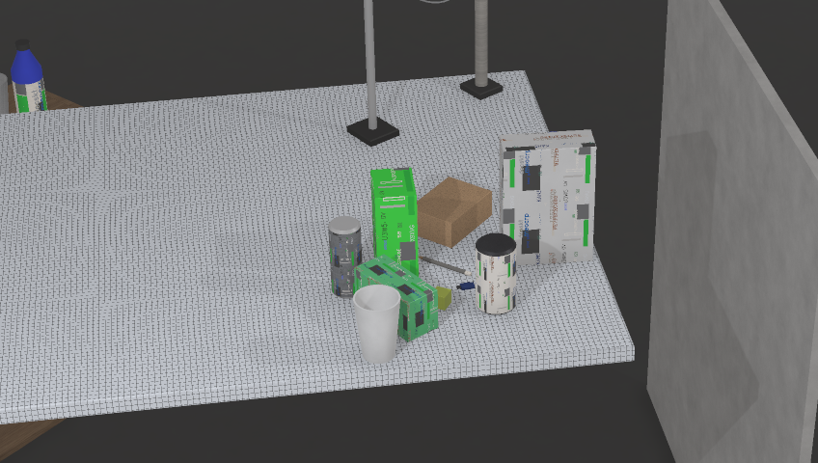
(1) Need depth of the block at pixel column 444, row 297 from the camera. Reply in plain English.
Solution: I'd say 3.15 m.
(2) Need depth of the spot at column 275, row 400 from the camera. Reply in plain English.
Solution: I'd say 4.35 m.
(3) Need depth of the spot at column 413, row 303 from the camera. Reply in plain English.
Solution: I'd say 3.06 m.
